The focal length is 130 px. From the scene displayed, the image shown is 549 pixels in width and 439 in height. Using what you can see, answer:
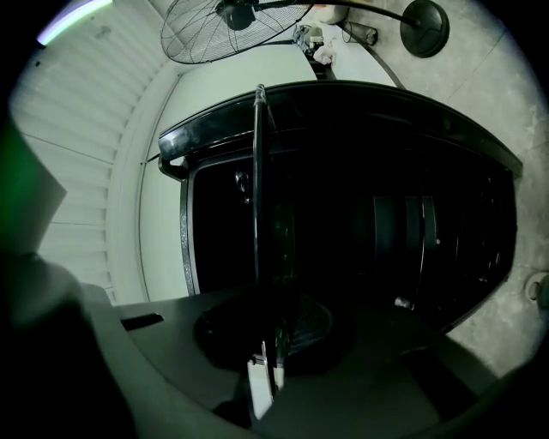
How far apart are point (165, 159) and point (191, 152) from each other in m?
0.051

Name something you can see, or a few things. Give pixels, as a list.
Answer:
- shelf (256, 189)

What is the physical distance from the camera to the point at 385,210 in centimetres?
37.2

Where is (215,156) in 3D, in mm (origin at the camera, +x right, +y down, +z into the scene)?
(-92, -91, 176)

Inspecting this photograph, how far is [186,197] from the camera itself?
182 mm

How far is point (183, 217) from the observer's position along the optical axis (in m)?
0.182

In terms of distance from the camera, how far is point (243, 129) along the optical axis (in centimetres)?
12.7

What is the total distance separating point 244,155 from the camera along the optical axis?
168mm

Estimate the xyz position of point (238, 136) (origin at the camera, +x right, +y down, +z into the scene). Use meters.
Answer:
(-0.045, -0.093, 0.134)

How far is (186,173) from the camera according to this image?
7.30 inches

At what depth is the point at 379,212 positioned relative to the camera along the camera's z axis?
14.84 inches

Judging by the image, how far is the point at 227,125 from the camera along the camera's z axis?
0.407ft

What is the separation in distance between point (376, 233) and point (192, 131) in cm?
53.5

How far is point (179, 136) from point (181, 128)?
1.2 centimetres
